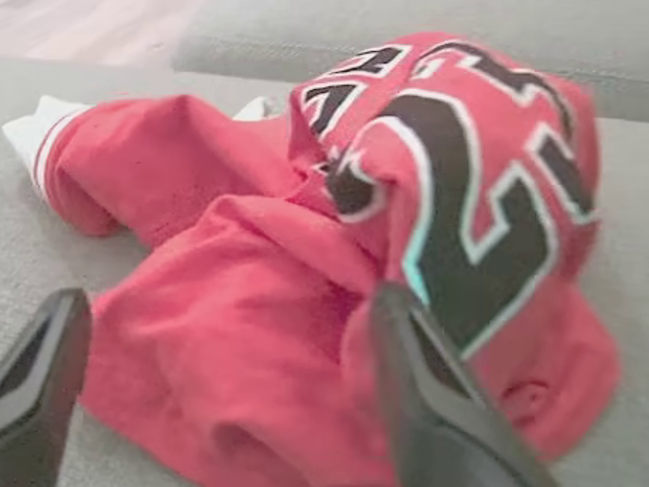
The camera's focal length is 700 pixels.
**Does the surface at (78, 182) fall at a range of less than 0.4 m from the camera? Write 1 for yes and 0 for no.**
1

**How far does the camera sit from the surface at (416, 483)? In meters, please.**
0.089 m

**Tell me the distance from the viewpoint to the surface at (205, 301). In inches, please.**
7.0 in

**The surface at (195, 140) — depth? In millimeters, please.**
239 mm

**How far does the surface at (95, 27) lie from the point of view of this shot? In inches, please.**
64.2 in

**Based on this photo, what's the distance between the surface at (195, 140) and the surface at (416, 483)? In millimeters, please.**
174 mm

